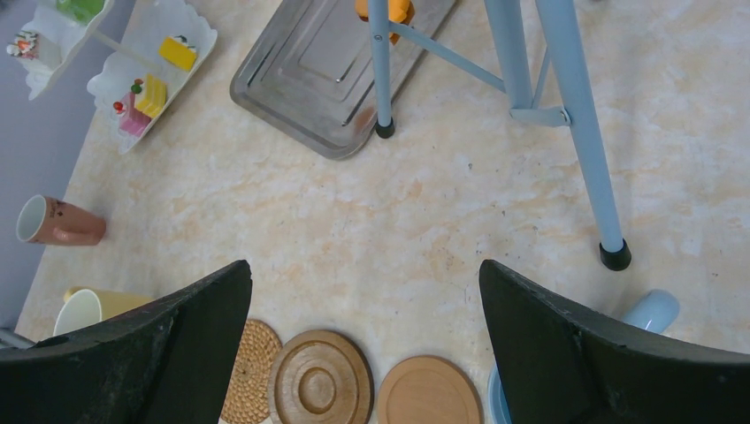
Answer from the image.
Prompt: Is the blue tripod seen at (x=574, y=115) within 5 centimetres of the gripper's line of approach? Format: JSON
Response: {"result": false}

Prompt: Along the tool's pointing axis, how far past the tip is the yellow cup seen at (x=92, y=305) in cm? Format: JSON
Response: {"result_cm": 10.7}

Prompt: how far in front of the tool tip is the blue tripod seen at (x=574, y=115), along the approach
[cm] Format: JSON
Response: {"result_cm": 8.0}

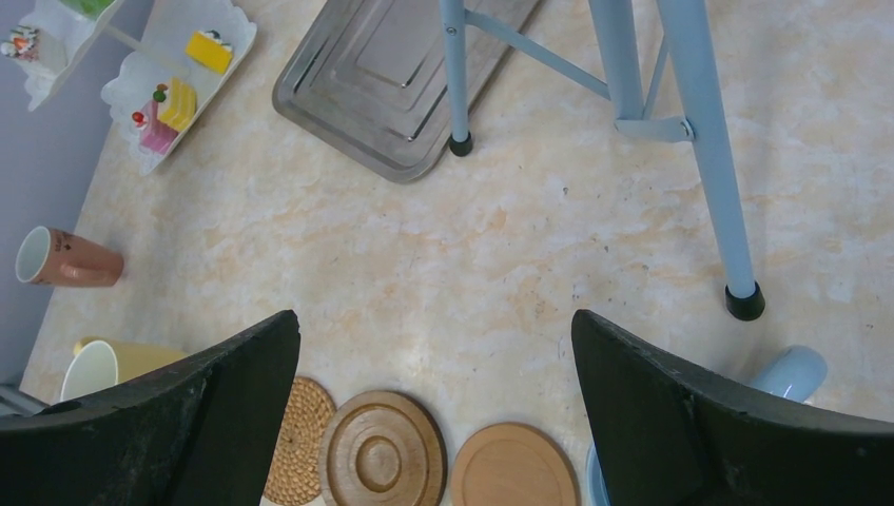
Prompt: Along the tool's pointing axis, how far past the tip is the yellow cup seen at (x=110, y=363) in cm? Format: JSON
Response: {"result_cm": 11.1}

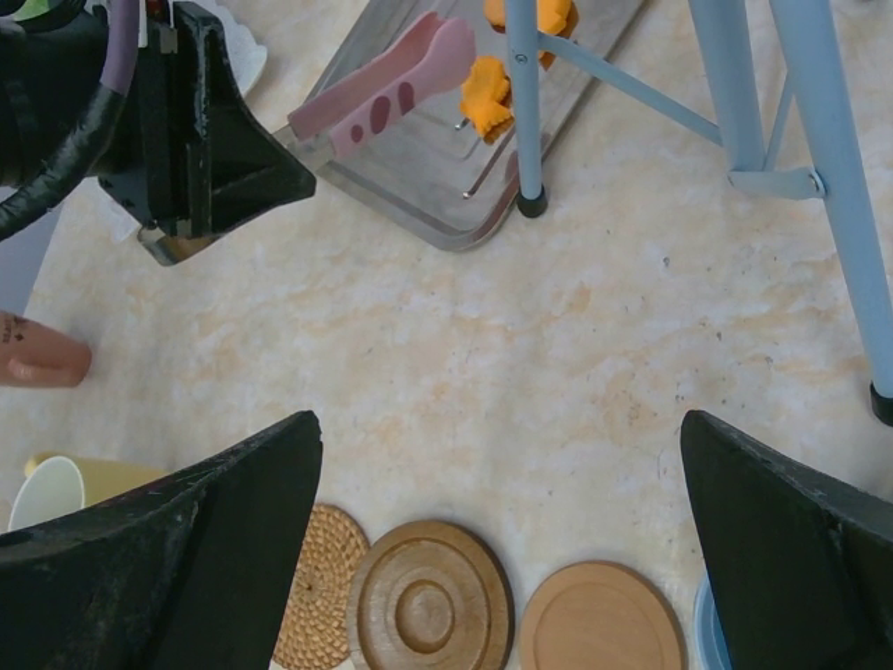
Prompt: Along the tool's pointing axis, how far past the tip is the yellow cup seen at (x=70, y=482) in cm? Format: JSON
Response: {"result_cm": 10.6}

